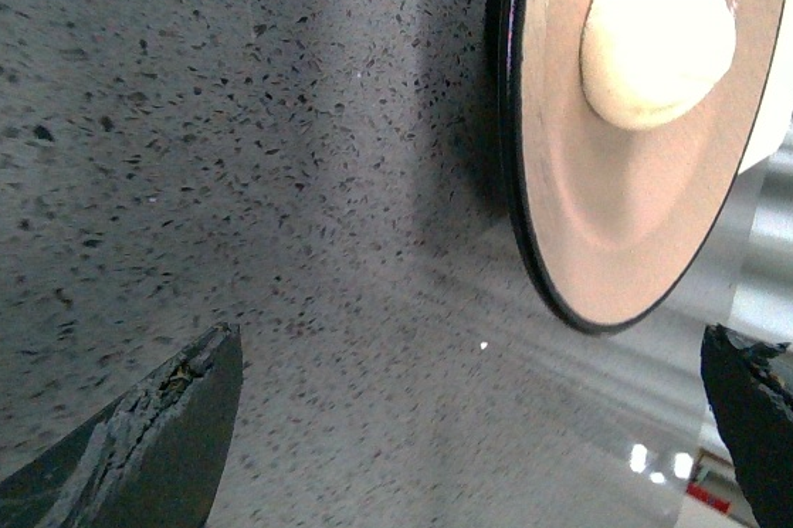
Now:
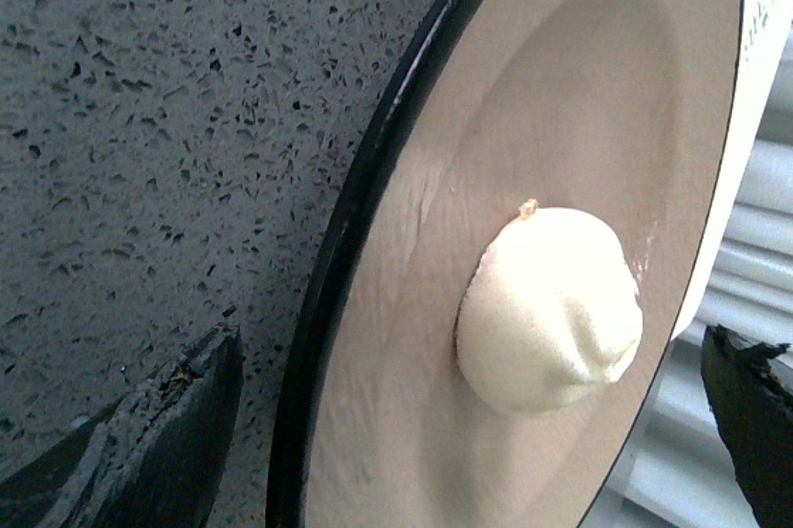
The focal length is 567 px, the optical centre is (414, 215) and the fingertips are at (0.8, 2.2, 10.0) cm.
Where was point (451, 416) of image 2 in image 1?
[584, 136]
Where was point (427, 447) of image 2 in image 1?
[568, 158]
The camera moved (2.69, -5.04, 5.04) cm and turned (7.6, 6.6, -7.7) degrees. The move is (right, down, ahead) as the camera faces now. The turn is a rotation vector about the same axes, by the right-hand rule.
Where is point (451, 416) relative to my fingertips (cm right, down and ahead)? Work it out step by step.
Match in image 1: (584, 136)
Lens distortion: small
With the camera's turn undone = (584, 136) rotated by (-7.6, -6.6, 7.7) degrees = (518, 231)
Shift in y = 231 - 416 = -185 px
Pixels from centre = 231 - 215 = 16 px
Depth = (focal length × move down - pixels from centre × move ahead) / shift = (567 × (-5.04) - 16 × 5.04) / (-185) = (-2857.68 - 80.64) / (-185) = -2938.32 / (-185) = 15.9 cm
Right of the camera = (x - centre x) × depth / focal length = (451 - 414) × 15.9 / 567 = 1.0 cm
Down from the camera = (y - centre y) × depth / focal length = (416 - 215) × 15.9 / 567 = 5.6 cm
Offset = (right, down, depth) - fingertips = (1.0, 5.6, 15.9) - (0.8, 2.2, 10.0) = (0.2, 3.4, 5.9) cm
Between the fingers? no
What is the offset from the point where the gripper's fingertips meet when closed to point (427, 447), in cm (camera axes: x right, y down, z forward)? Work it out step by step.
Match in image 1: (568, 158)
Lens distortion: small
With the camera's turn undone = (568, 158) rotated by (-7.6, -6.6, 7.7) degrees = (501, 250)
Shift in y = 250 - 447 = -197 px
Pixels from centre = 250 - 215 = 35 px
Depth = (focal length × move down - pixels from centre × move ahead) / shift = (567 × (-5.04) - 35 × 5.04) / (-197) = (-2857.68 - 176.4) / (-197) = -3034.08 / (-197) = 15.4 cm
Right of the camera = (x - centre x) × depth / focal length = (427 - 414) × 15.4 / 567 = 0.4 cm
Down from the camera = (y - centre y) × depth / focal length = (447 - 215) × 15.4 / 567 = 6.3 cm
Offset = (right, down, depth) - fingertips = (0.4, 6.3, 15.4) - (0.8, 2.2, 10.0) = (-0.4, 4.1, 5.4) cm
Between the fingers? no
